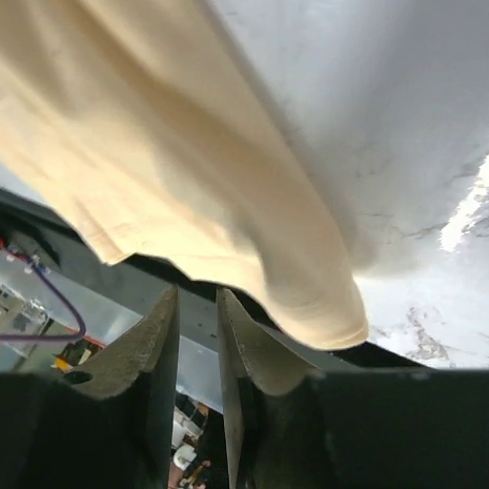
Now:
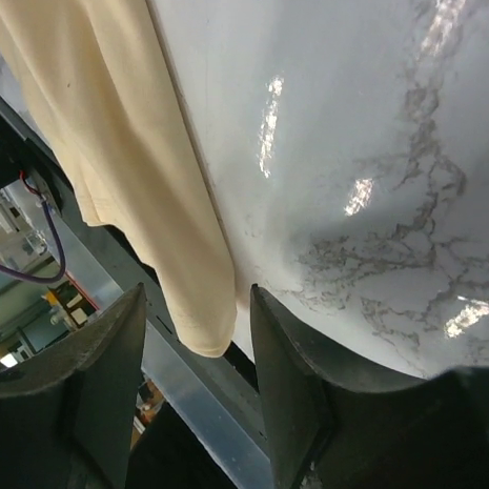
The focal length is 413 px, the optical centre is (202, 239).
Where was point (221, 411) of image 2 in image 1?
hidden
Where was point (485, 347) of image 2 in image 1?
out of view
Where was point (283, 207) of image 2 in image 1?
[437, 104]
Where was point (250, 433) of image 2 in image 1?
hidden
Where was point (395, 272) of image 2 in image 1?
out of view
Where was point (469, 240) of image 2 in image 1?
out of view
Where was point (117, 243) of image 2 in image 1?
[143, 273]
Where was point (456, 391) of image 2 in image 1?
on the gripper
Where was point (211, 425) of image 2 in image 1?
hidden
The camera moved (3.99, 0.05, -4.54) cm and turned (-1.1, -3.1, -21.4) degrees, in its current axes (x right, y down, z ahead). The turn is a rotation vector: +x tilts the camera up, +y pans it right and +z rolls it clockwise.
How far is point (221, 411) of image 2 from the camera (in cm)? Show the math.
Match in image 1: hidden, so can't triangulate
Depth ≈ 41.0 cm
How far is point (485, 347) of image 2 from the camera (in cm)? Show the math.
Match in image 1: out of view, so can't triangulate
Depth ≈ 10.1 cm
